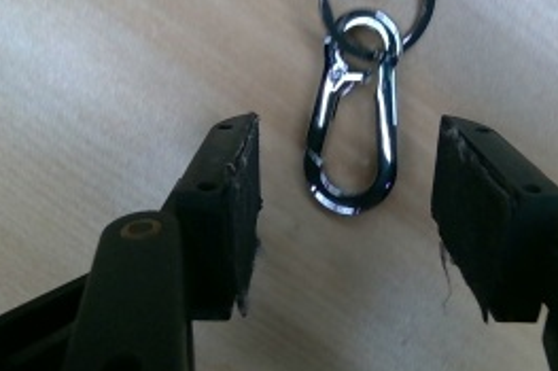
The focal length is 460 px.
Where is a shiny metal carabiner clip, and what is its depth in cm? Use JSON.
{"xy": [346, 204], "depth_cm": 11.7}
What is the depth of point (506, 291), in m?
0.074
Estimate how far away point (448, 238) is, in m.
0.092
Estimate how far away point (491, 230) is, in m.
0.076
